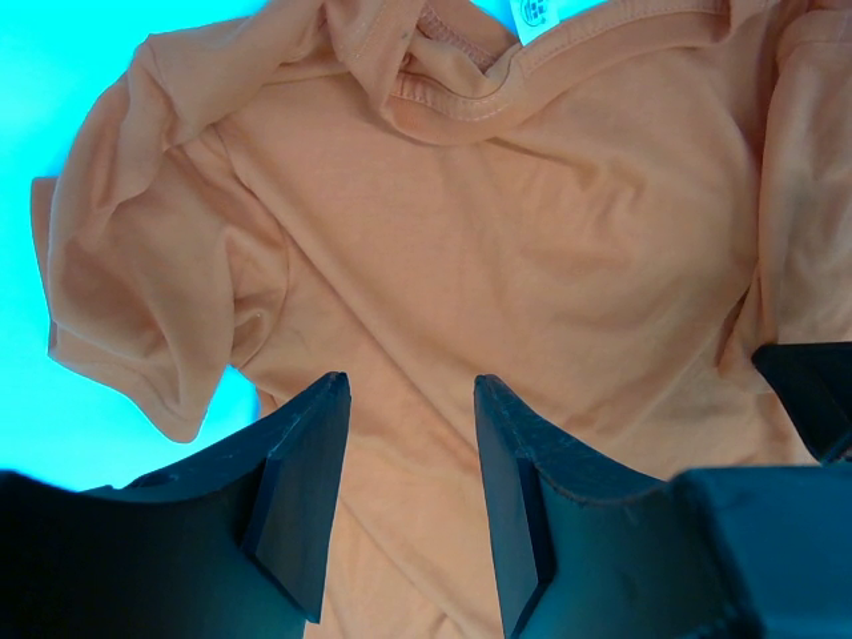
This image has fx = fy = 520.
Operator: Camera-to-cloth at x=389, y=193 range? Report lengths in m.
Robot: 0.248m.
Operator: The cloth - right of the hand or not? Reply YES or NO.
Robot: NO.
